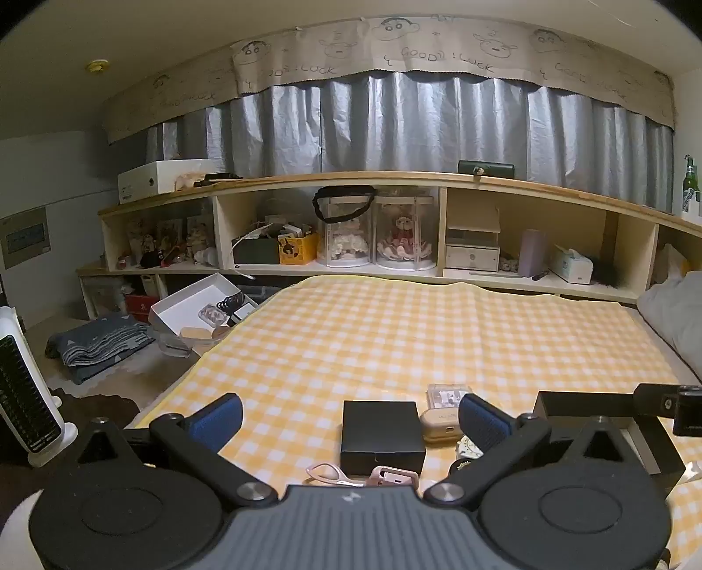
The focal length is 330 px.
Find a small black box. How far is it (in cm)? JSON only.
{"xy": [383, 431], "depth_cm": 37.5}
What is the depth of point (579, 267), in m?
0.80
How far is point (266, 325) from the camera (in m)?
0.68
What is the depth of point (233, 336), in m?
0.63
